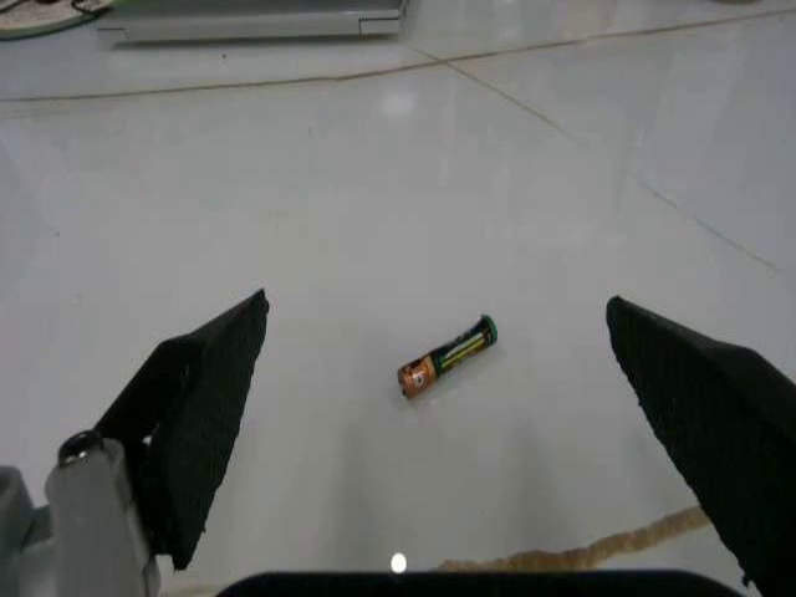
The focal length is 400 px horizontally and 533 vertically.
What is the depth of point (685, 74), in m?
0.262
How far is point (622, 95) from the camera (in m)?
0.254
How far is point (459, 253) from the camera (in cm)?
19.1
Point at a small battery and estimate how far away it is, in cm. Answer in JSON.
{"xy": [447, 356], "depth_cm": 15.1}
